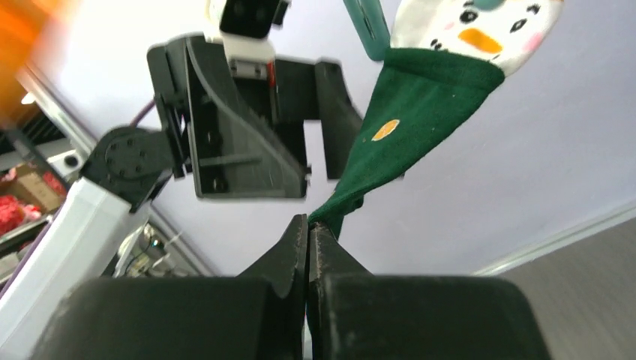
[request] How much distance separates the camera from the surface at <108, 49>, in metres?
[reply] 0.572 metres
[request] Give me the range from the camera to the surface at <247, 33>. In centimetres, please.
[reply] 24.6 centimetres
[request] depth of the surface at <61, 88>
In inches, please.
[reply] 24.3 inches
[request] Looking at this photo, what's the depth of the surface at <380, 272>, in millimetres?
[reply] 655 millimetres
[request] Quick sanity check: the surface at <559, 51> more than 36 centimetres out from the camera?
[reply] Yes
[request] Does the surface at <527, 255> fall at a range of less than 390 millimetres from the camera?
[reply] No
